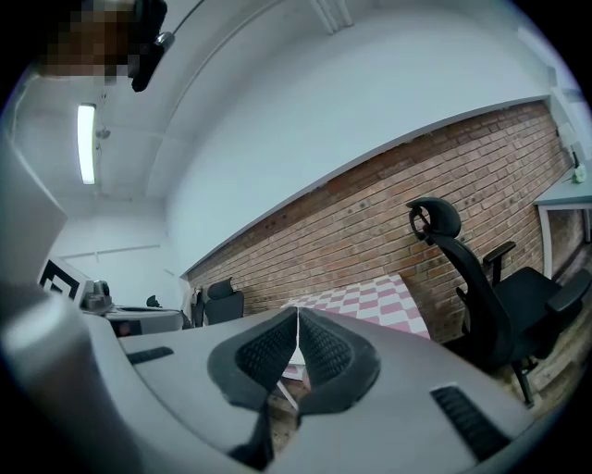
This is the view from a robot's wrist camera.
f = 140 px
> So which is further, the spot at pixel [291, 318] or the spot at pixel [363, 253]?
spot at pixel [363, 253]
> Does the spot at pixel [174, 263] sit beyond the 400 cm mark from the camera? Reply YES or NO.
NO
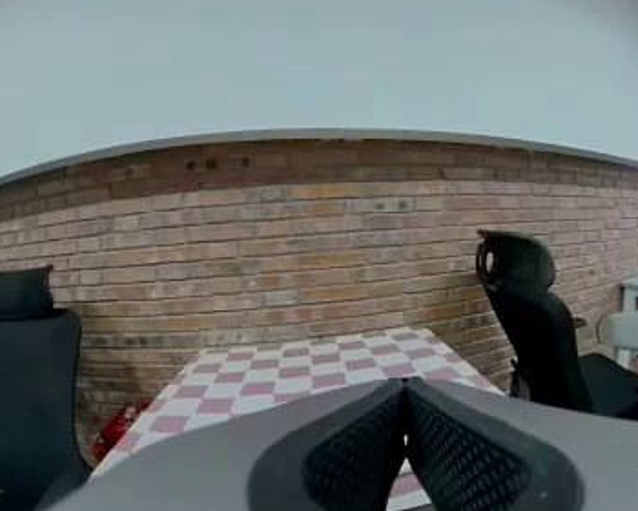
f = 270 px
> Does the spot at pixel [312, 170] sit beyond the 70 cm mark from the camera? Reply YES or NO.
YES
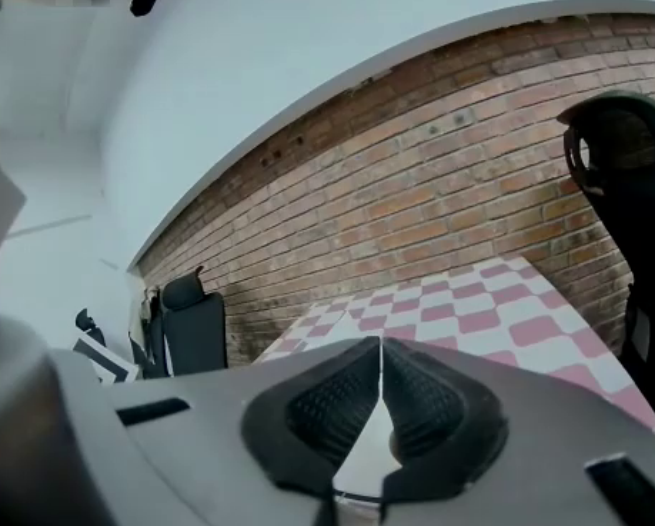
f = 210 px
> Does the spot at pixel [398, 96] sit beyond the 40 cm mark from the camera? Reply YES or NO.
YES
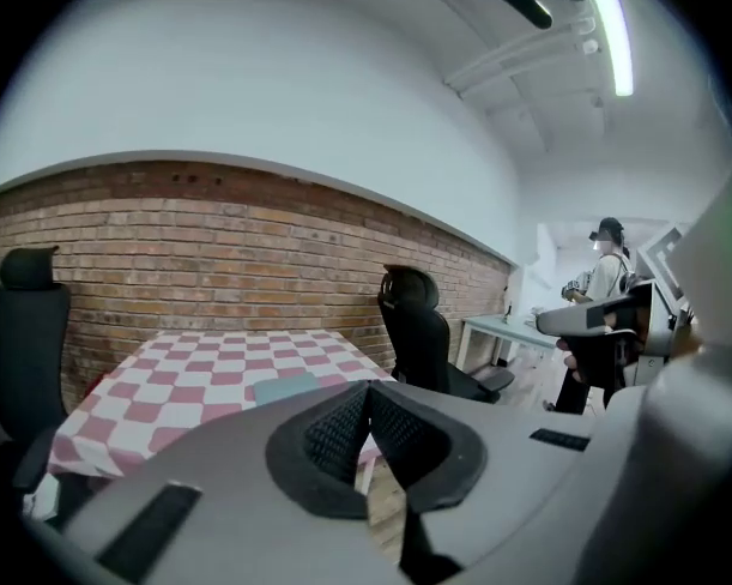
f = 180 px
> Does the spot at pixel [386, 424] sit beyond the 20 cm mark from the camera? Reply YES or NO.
NO
